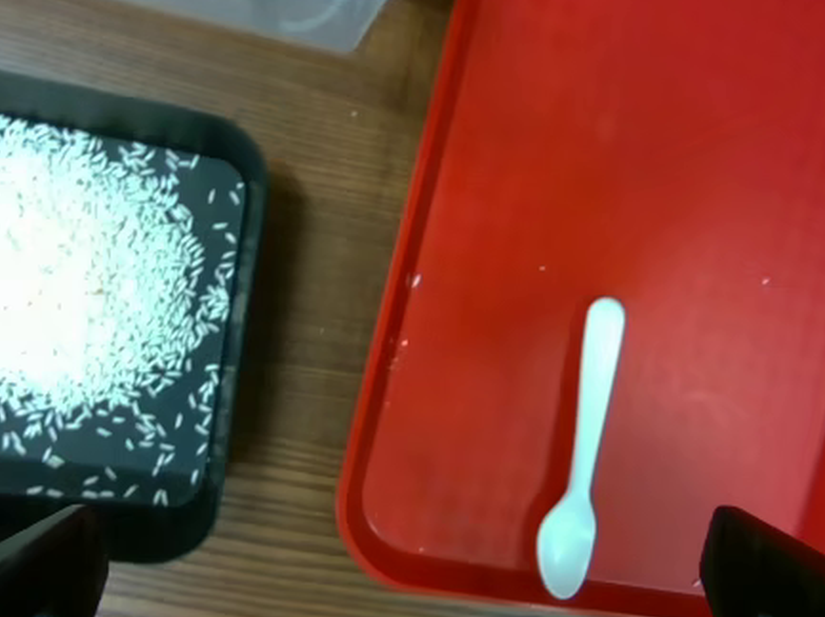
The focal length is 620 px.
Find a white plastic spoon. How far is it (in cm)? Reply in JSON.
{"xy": [566, 530], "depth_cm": 32.7}
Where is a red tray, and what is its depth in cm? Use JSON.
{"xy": [684, 136], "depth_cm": 33.9}
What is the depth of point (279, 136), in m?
0.293
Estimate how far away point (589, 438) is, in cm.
32.5
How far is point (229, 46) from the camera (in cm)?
28.5
